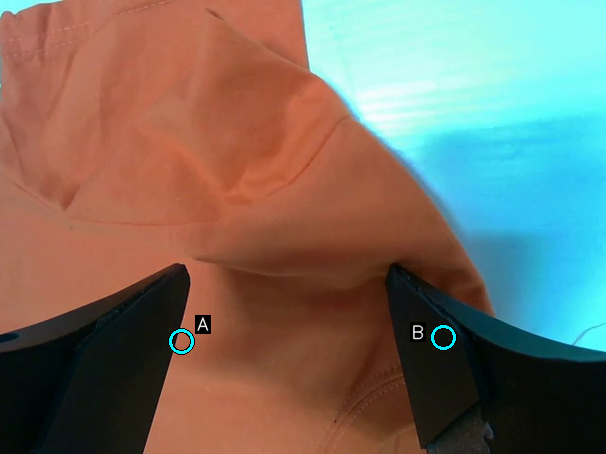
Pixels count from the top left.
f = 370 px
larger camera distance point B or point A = point A
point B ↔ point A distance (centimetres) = 14
